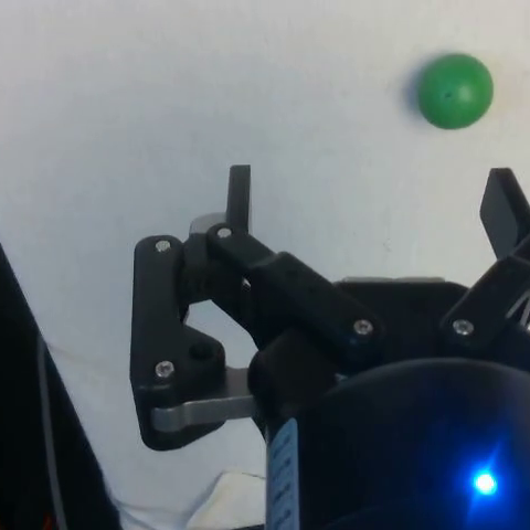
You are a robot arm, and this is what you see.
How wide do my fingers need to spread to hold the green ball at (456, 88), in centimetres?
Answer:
The green ball at (456, 88): about 4.2 cm.
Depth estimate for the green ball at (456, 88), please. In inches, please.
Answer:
It's 15.2 in away.
